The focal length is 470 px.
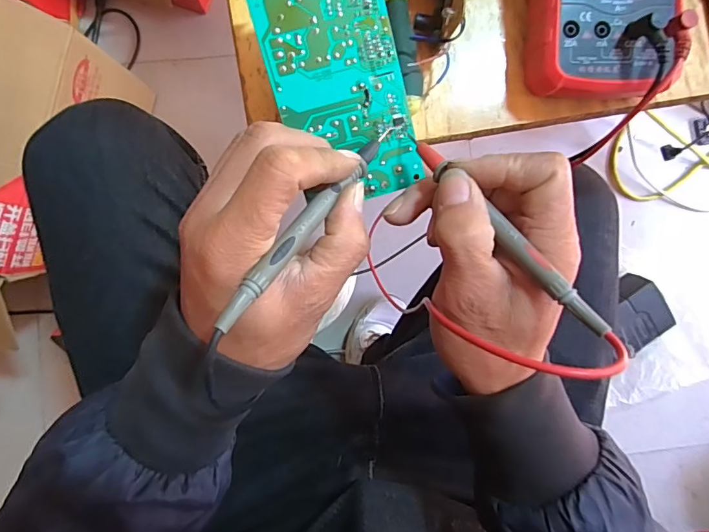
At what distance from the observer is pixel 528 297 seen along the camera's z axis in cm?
21.9

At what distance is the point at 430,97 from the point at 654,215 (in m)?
0.78

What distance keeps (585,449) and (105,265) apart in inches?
13.25

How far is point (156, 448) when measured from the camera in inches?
9.70

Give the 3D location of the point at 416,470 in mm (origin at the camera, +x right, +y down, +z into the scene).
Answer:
(52, 164, 403)

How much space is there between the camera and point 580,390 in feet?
1.39

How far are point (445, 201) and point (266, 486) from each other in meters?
0.29

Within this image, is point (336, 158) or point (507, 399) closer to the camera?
point (336, 158)

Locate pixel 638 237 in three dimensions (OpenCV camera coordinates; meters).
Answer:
(0.531, -0.058, 0.859)

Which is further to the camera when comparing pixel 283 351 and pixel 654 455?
pixel 654 455

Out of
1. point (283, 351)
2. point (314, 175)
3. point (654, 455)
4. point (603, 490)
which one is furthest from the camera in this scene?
point (654, 455)

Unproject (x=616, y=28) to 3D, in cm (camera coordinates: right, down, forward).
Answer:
(15.5, -14.1, 25.7)

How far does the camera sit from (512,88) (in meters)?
0.29

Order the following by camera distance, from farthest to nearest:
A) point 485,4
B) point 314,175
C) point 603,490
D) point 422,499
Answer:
point 422,499 → point 485,4 → point 603,490 → point 314,175

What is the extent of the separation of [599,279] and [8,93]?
0.66 metres

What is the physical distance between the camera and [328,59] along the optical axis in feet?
0.81

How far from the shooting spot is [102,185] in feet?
1.11

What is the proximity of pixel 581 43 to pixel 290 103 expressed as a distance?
6.87 inches

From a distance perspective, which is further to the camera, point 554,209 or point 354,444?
point 354,444

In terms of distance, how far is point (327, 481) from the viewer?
0.39 metres

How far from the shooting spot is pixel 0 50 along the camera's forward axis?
48.9 centimetres

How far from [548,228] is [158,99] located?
2.734ft

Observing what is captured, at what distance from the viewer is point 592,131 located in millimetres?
820
